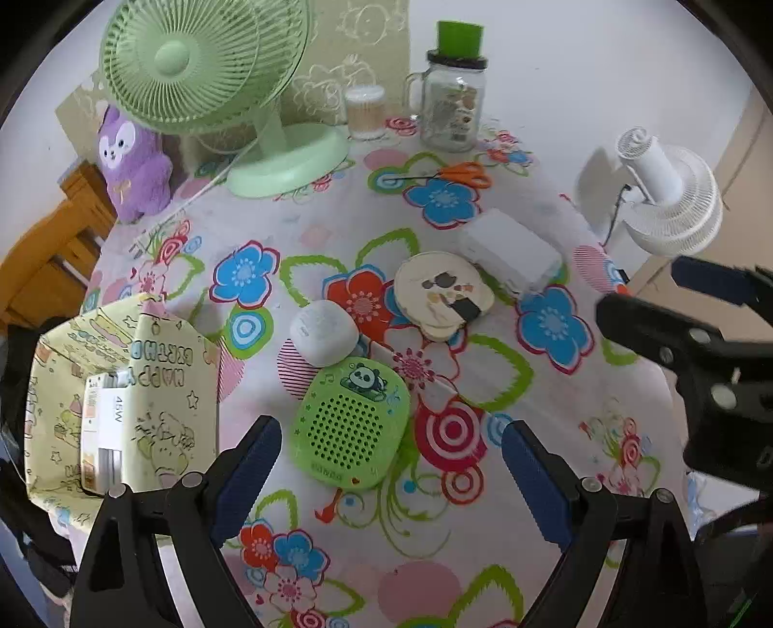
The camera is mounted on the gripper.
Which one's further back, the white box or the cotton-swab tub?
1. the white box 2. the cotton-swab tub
2
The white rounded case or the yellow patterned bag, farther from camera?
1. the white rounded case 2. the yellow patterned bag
1
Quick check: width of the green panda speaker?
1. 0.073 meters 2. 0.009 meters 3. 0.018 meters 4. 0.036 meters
1
